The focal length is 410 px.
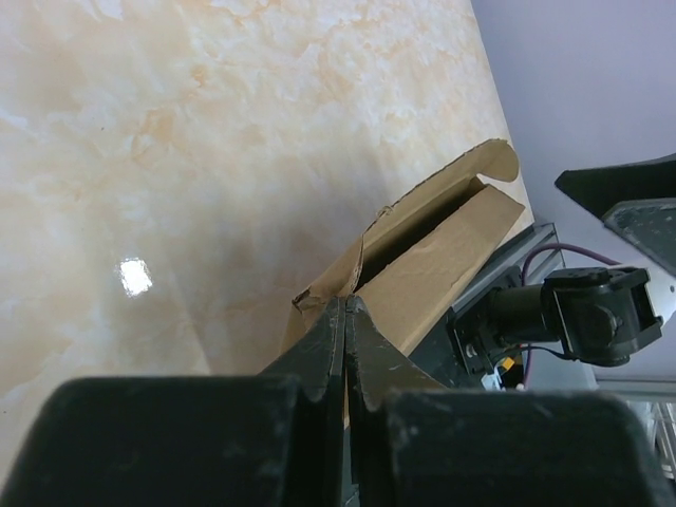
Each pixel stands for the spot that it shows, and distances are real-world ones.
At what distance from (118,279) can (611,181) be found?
31.5cm

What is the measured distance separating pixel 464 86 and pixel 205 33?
1.268ft

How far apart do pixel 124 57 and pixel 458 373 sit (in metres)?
0.367

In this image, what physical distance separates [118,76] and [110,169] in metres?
0.053

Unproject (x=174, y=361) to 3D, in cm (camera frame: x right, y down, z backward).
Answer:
(-8.8, 5.6, -21.3)

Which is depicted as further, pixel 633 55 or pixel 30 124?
pixel 633 55

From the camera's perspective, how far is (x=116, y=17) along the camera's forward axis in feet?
0.730

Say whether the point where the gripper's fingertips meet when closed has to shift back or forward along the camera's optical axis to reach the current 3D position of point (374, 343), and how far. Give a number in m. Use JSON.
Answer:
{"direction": "back", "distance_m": 0.050}

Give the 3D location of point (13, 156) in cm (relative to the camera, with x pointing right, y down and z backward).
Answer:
(-14.5, -4.3, -17.9)

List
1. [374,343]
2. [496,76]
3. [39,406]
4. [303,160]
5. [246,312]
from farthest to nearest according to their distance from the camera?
[496,76]
[303,160]
[246,312]
[39,406]
[374,343]

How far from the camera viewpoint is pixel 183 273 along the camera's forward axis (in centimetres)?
22.5

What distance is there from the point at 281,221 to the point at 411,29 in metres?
0.322

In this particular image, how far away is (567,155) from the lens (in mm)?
649

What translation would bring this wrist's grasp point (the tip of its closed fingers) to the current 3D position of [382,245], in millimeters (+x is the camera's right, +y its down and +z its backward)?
(17, -23, -41)

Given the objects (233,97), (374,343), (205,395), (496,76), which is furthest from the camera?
(496,76)

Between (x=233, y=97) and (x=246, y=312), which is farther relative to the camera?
(x=233, y=97)

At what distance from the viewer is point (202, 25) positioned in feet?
0.861

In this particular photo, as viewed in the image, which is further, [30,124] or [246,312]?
[246,312]

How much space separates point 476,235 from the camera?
0.233 m

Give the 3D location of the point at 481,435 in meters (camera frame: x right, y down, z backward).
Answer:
(0.010, 0.014, -0.031)

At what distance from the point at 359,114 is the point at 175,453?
0.365 m

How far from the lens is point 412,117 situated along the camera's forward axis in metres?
0.432

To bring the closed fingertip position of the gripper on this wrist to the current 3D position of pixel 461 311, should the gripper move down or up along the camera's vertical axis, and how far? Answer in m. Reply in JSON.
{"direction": "down", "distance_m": 0.039}

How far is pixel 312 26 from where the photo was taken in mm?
341

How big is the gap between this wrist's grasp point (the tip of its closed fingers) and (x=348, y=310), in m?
0.019

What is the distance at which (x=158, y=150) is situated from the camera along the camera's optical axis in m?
0.227

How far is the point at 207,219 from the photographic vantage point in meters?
0.242
